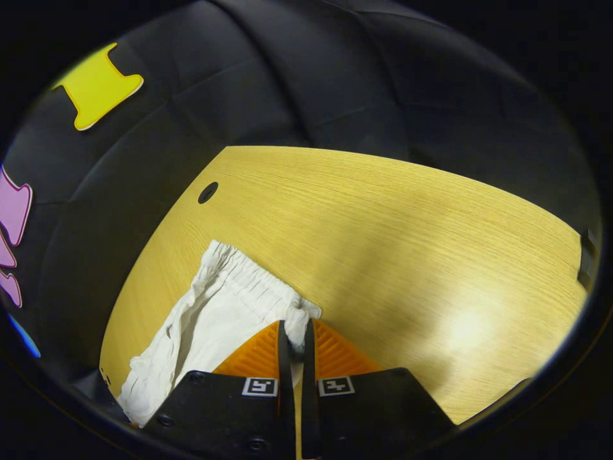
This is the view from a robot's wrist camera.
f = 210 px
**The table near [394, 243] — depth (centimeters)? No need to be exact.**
About 14 centimeters

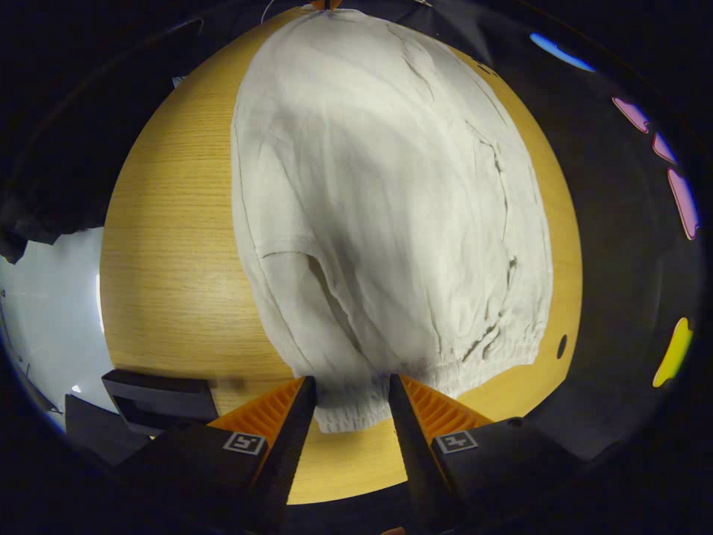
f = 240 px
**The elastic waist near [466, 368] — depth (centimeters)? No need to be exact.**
About 18 centimeters

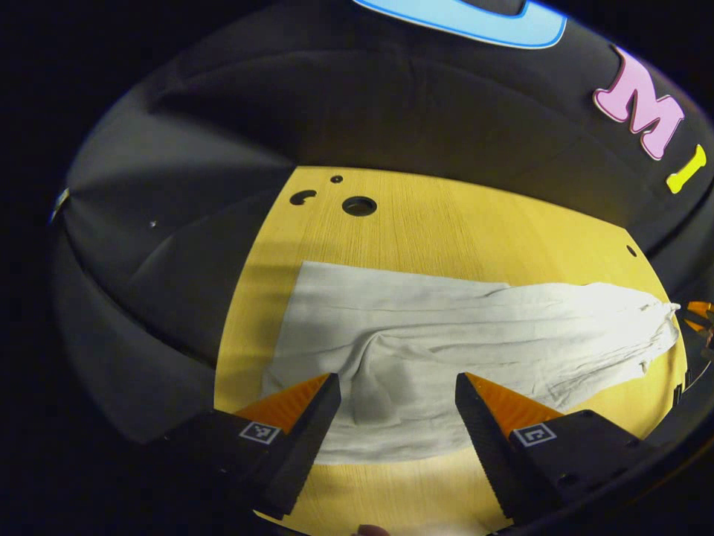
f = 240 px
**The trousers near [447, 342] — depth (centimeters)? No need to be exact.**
About 21 centimeters

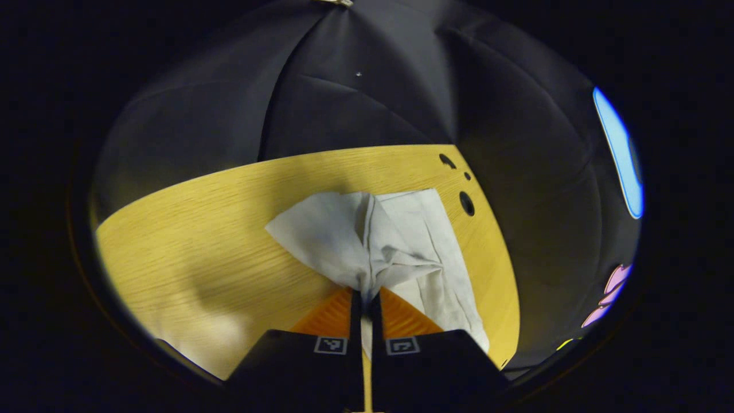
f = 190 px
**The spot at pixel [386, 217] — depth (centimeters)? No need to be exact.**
About 17 centimeters

